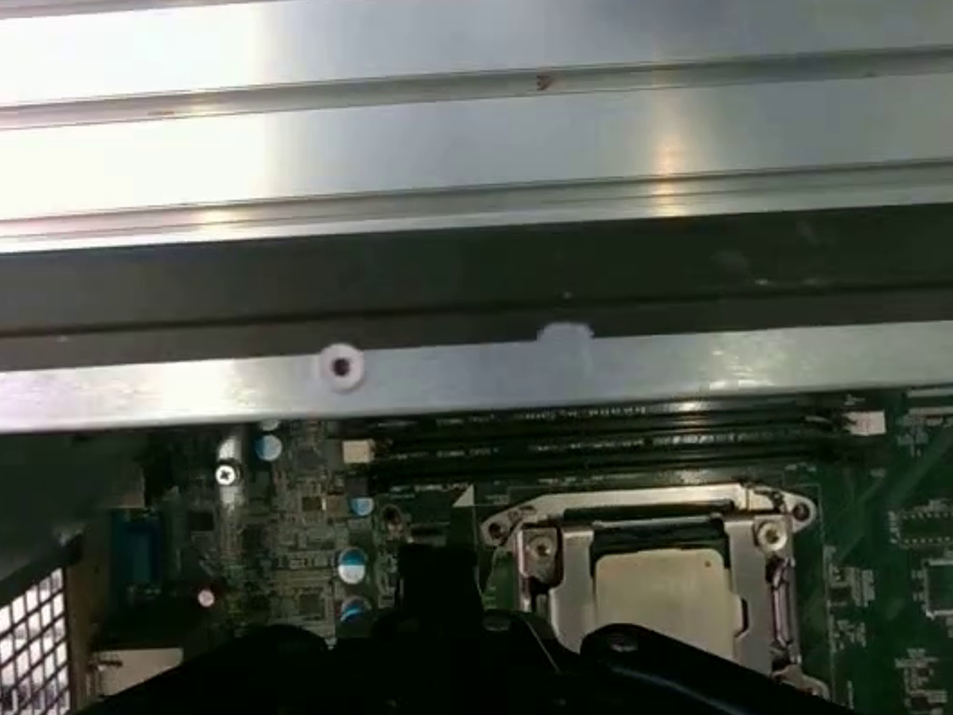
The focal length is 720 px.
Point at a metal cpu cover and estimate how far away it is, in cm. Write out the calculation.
Location: (690, 562)
Opposite edges: (513, 552), (794, 583)
Apparent size = √((794 - 513)² + (583 - 552)²) = 283 px
Physical size ≈ 8.5 cm
Depth = focal length × physical size / apparent size = 720 × 8.5 / 283 = 21.6 cm
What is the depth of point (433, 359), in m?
0.073
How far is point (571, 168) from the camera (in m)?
0.252
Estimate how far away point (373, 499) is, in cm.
21.9
